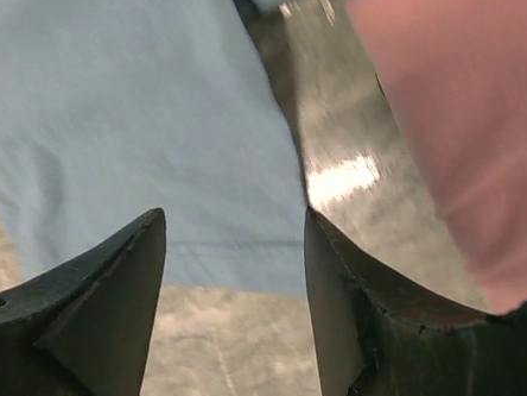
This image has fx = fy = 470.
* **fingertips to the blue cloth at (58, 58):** 13.6 cm
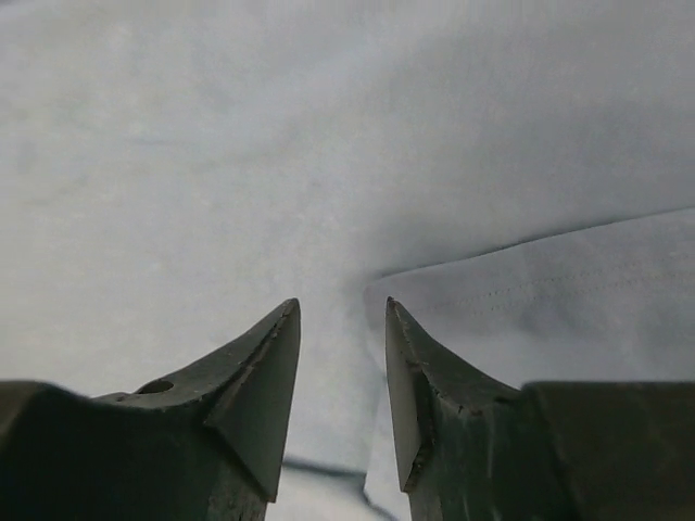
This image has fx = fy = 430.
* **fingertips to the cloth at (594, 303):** 11.0 cm
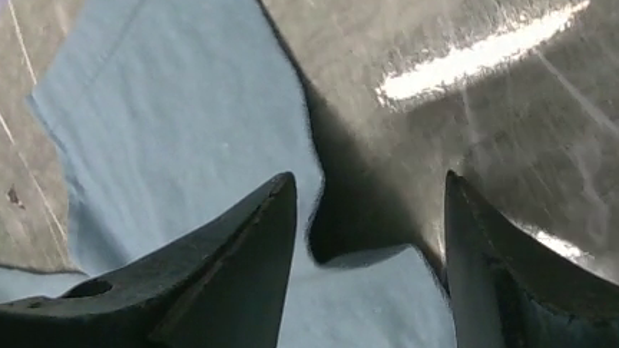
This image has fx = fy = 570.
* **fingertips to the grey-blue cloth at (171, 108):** 11.3 cm
